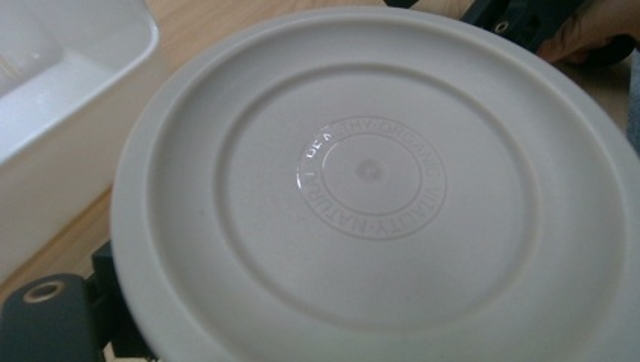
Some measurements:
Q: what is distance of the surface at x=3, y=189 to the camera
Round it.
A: 11 cm.
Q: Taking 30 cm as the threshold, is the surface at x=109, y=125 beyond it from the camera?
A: No.
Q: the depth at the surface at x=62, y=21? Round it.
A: 20 cm.
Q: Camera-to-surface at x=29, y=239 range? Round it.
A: 13 cm.
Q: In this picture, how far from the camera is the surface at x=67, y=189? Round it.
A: 13 cm.
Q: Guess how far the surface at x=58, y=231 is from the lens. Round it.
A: 14 cm.
